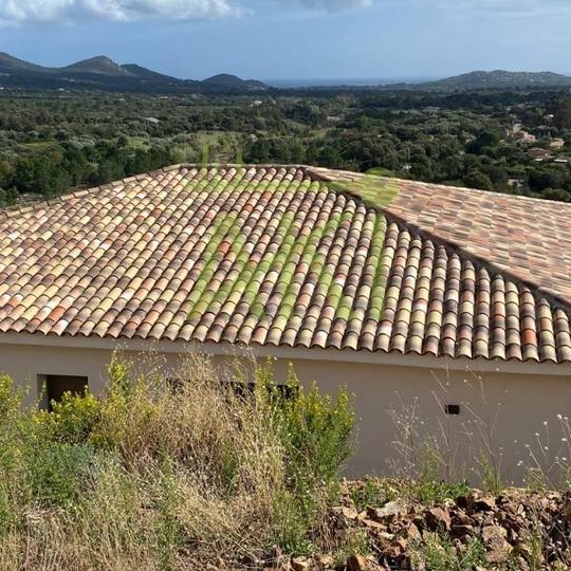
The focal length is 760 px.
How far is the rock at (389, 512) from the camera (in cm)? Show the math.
Endpoints: (372, 518), (403, 504)
True span ≈ 19.7 cm
Apparent span = √((403 - 372)² + (518 - 504)²) = 34 px
Distance from the camera = focal length · true span / apparent span = 760 · 19.7 / 34 = 440.4 cm
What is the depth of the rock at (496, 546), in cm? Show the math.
Endpoints: (496, 525), (496, 563)
True span ≈ 20.0 cm
Apparent span = 563 - 525 = 38 px
Distance from the camera = focal length · true span / apparent span = 760 · 20.0 / 38 = 400.0 cm
